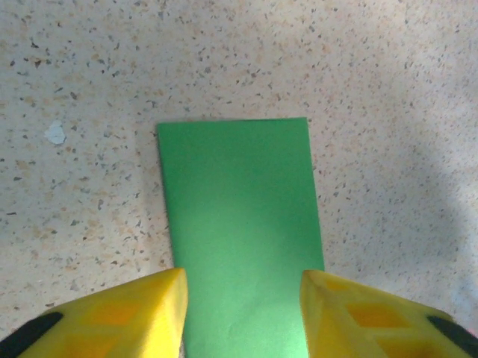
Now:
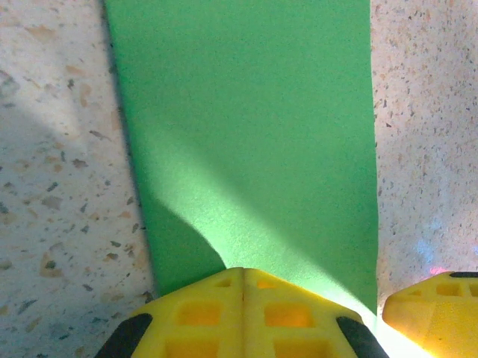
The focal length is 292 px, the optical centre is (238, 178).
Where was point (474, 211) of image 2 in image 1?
[442, 262]
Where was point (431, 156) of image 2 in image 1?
[389, 218]
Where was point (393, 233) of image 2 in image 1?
[359, 270]
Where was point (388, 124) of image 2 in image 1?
[347, 198]
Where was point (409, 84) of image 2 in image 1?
[363, 172]
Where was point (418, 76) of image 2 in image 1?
[370, 167]
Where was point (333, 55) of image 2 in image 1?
[304, 161]
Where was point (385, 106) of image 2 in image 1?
[344, 187]
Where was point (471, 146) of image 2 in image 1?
[430, 211]
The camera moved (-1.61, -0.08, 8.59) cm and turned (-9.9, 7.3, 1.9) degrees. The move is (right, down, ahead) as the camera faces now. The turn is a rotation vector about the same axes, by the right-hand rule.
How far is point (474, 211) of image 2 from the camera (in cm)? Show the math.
Same point in image 1: (442, 262)
Lens distortion: small
Without the rotation = (442, 262) rotated by (9.9, -7.3, -1.9) degrees = (387, 200)
Disparity in x = 387 - 474 = -87 px
Pixels from centre = 387 - 238 = 149 px
Depth = (focal length * move right - pixels from centre * move ahead) / disparity = (292 * (-1.61) - 149 * 8.59) / (-87) = (-470.12 - 1279.91) / (-87) = -1750.03 / (-87) = 20.1 cm
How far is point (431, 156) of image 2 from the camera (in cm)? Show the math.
Same point in image 1: (389, 218)
Lens distortion: small
Without the rotation = (389, 218) rotated by (9.9, -7.3, -1.9) degrees = (344, 162)
Disparity in x = 344 - 431 = -87 px
Pixels from centre = 344 - 238 = 106 px
Depth = (focal length * move right - pixels from centre * move ahead) / disparity = (292 * (-1.61) - 106 * 8.59) / (-87) = (-470.12 - 910.54) / (-87) = -1380.66 / (-87) = 15.9 cm
